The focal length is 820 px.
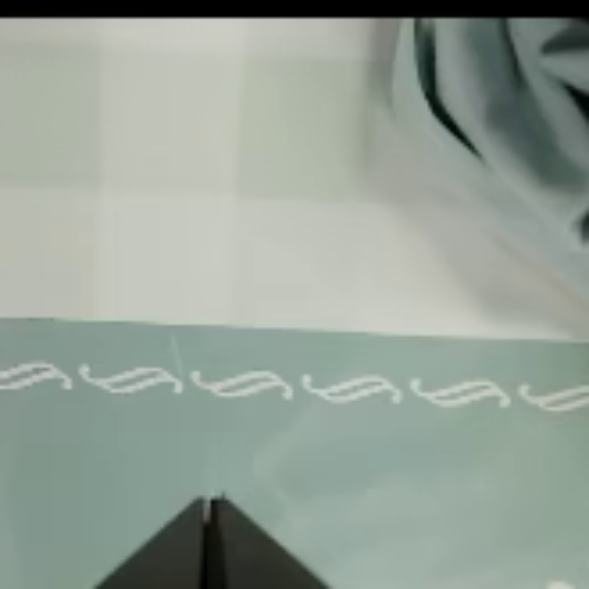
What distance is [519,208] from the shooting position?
10.42 inches

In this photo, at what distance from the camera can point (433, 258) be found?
277 mm

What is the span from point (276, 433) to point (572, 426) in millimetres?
105

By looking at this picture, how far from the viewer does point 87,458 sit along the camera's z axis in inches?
10.91

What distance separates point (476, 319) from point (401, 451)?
53mm

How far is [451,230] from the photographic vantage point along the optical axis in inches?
10.86

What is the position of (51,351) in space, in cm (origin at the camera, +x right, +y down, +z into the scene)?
(-8.1, 1.9, 26.8)

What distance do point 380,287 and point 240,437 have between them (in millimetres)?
70

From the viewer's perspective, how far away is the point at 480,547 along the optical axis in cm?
30.6

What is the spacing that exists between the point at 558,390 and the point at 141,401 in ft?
0.475

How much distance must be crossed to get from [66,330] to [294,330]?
0.251 ft

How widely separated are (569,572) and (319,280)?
5.91 inches

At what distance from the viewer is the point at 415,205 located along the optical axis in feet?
0.893

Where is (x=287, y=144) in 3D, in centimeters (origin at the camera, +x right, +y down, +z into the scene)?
(-0.3, -4.7, 26.2)

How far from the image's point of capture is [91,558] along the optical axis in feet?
0.938

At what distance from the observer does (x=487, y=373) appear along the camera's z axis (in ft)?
0.951

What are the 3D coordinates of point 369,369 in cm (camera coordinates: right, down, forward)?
(2.6, 2.6, 28.4)

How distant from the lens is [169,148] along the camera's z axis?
10.13 inches
